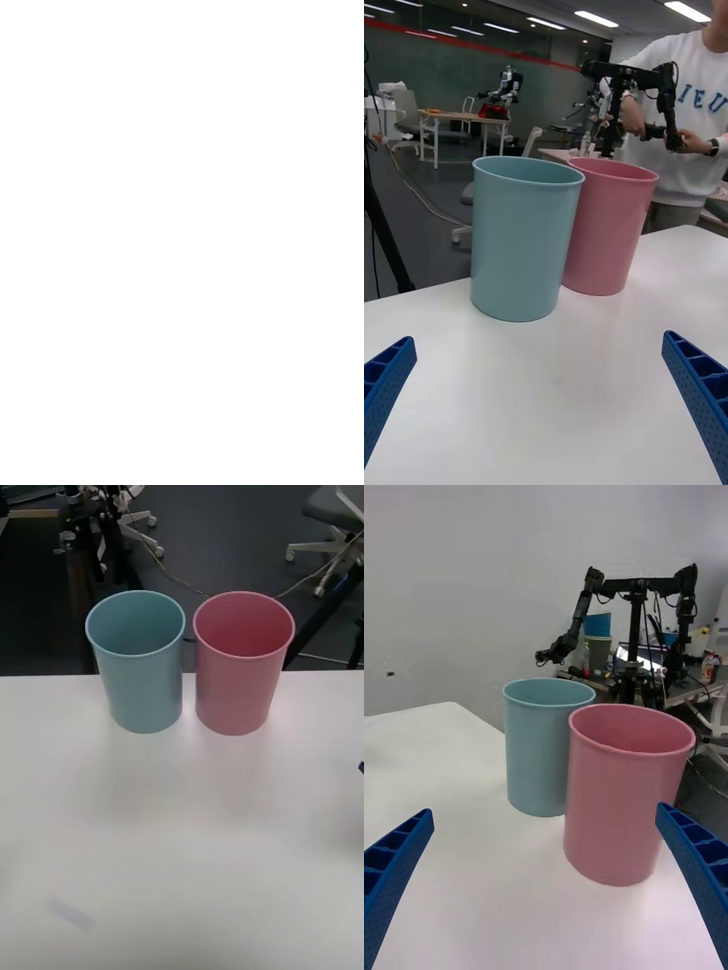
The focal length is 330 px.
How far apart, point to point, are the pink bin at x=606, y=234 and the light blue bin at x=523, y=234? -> 6.5 inches.
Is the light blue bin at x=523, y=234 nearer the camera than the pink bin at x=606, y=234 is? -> Yes.
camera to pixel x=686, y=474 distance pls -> 12.2 inches.
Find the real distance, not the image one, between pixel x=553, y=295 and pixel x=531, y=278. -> 2.6 inches.
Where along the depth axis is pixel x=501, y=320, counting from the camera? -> 18.4 inches.
